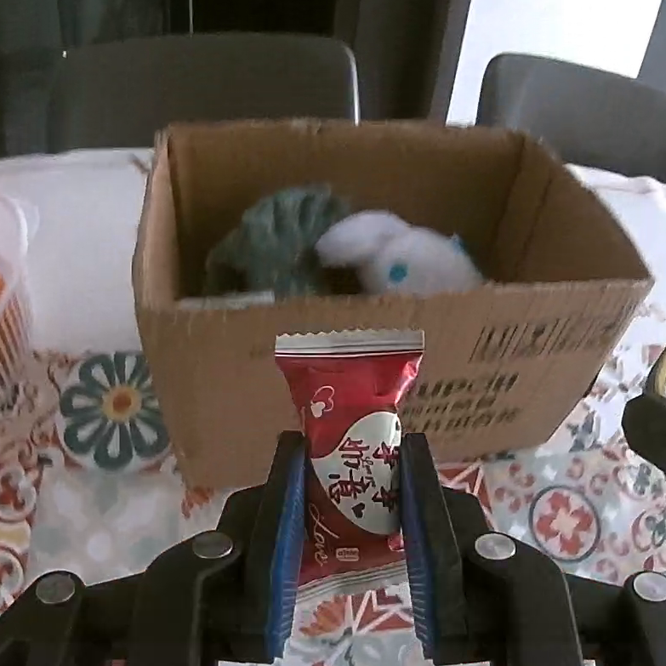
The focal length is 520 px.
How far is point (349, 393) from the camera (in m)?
0.116
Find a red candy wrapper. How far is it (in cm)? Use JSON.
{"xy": [350, 381], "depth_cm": 11.8}
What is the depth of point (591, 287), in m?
0.207
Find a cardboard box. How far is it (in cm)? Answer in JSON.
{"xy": [516, 350], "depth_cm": 22.9}
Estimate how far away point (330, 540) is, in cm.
10.9
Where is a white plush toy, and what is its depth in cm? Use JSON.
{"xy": [398, 258], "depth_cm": 31.0}
